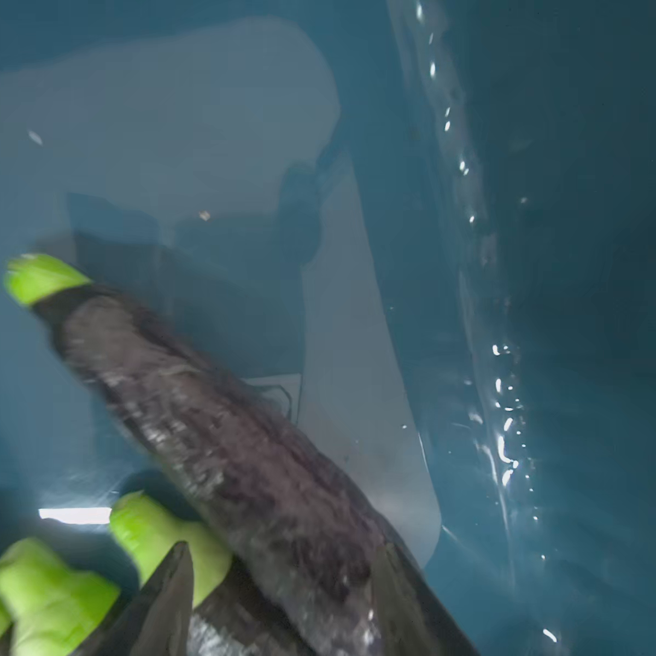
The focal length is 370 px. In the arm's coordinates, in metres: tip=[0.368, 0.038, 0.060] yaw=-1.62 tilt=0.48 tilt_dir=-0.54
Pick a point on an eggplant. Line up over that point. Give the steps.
Eggplant: pixel (292, 515)
Spot straight below the gripper: (281, 551)
Gap right in the picture ≈ 0.004 m
Gap up in the picture ≈ 0.007 m
Picture right, in the arm's axes = (cos(yaw), sin(yaw)) = (cos(-1.62), sin(-1.62)) = (-0.049, -0.999)
Picture up, in the arm's axes = (-sin(yaw), cos(yaw)) = (0.999, -0.049)
Move = gap right × picture right + gap up × picture up = 0.004 × (-0.049, -0.999) + 0.007 × (0.999, -0.049) = (0.007, -0.004) m
Target = tip + move = (0.368, 0.038) + (0.007, -0.004) = (0.375, 0.034) m
Length of the move = √(0.007² + (-0.004)²) = 0.008 m
Lined up already (within 0.02 m)? 0.008 < 0.02, so yes
